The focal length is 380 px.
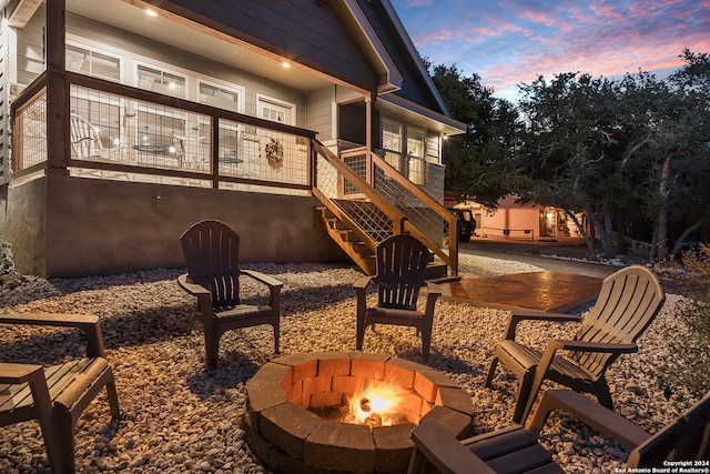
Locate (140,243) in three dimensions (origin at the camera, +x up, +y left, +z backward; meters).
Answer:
(-0.10, 3.09, -5.44)

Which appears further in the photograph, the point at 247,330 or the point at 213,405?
the point at 247,330

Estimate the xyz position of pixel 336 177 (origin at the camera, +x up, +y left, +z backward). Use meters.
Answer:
(1.53, 0.47, -9.65)

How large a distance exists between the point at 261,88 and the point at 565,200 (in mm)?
10984

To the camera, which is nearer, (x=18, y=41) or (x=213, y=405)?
(x=213, y=405)

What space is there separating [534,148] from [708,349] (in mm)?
14153

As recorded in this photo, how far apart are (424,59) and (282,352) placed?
2079cm

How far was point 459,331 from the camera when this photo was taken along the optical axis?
4207 millimetres

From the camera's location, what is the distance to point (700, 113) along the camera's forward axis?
1208cm

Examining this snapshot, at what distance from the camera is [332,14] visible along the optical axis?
772 cm

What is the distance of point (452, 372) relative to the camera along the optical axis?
317 cm

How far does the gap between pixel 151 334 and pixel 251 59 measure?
21.9 feet

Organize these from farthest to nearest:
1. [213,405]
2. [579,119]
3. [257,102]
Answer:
[579,119]
[257,102]
[213,405]

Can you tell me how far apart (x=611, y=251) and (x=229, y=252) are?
1487 cm

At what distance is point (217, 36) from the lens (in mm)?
6039

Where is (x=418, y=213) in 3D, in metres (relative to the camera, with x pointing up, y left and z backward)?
(0.68, -1.85, -10.94)

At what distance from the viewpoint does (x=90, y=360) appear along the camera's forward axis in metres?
2.20

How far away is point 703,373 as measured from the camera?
2781 mm

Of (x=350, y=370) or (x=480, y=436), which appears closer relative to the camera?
(x=480, y=436)

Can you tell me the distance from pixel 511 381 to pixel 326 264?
4.84m

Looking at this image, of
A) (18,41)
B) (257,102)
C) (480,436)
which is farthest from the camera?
(257,102)

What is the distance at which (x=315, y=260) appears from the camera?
752 cm

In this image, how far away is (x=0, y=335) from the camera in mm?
3264
